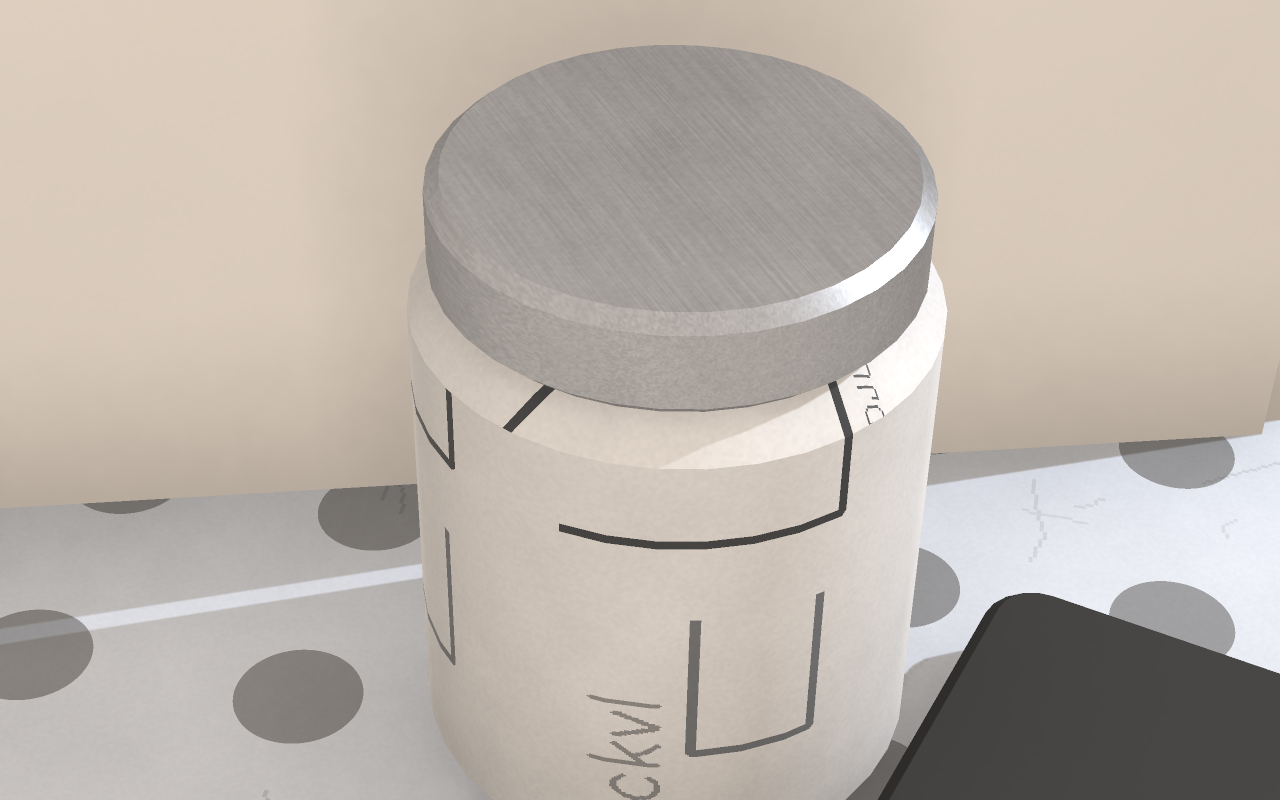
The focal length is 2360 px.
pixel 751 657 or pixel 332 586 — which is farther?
pixel 332 586

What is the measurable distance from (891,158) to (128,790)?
0.475ft

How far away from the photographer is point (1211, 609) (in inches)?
14.85

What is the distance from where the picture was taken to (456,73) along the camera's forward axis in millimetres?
350

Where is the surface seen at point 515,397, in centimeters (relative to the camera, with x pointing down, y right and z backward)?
(0.0, -1.5, -29.0)

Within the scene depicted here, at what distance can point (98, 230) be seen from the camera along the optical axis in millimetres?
360

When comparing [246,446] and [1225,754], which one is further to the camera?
[246,446]

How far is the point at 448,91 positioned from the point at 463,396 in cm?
7.4

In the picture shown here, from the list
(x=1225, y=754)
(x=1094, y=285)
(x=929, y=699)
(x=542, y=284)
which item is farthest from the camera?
(x=1094, y=285)

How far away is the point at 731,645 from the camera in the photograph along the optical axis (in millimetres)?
304

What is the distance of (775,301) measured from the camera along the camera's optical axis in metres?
0.277

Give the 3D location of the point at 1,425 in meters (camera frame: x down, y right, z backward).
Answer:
(0.004, -0.103, -0.381)

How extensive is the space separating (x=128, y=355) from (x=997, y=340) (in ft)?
0.466

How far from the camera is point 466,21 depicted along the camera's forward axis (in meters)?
0.344

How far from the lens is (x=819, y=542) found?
0.978 feet

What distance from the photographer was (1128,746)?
0.338 m

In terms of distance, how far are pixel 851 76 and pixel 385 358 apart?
8.8 cm

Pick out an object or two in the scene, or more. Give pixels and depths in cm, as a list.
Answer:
- jar [672, 427]: 28.5 cm
